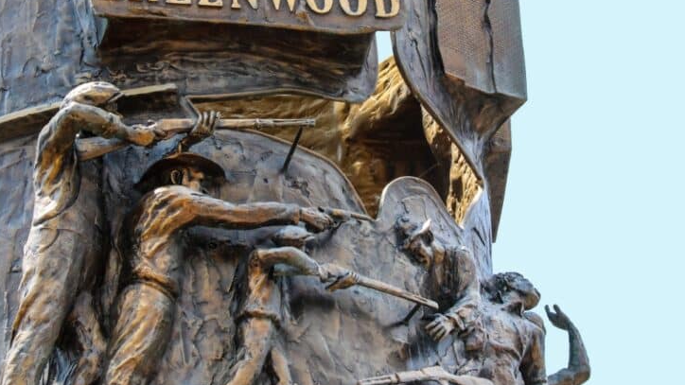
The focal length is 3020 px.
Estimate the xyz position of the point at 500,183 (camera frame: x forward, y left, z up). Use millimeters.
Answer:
(22438, -1176, 63)

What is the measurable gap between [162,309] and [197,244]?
27.2 inches

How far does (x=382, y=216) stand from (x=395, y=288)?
0.72 m

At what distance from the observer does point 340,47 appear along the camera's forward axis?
20.2 meters

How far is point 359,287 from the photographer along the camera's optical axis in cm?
1959

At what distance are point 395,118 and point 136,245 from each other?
3.79 m

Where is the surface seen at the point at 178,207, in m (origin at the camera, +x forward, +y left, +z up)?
(19.02, 1.04, -0.10)

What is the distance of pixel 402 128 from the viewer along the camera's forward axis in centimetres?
2232

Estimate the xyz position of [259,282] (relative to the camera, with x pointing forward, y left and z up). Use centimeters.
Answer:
(1908, 52, -57)

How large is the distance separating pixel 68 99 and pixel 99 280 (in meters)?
1.16

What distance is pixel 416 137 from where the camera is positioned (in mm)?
22358

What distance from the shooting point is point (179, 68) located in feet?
65.6

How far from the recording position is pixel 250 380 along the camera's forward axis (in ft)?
61.1

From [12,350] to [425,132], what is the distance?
4.54m

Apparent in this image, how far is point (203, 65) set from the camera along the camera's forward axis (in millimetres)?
20054

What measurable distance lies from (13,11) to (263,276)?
2.88 meters

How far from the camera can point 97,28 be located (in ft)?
66.0

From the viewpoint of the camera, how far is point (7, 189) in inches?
771
